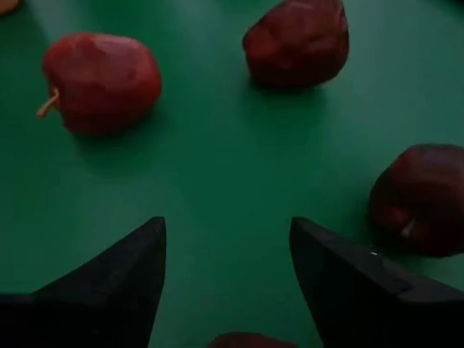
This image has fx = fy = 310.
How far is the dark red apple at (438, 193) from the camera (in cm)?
17.9
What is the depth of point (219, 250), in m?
0.206
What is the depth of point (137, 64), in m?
0.231
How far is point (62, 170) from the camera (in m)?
0.245
